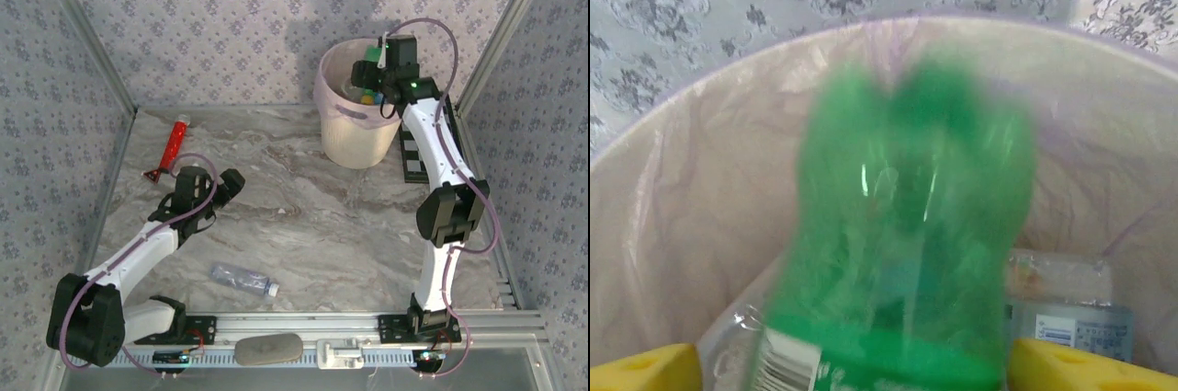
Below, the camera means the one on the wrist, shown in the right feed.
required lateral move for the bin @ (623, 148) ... left
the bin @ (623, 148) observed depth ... 0.170 meters
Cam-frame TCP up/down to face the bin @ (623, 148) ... up
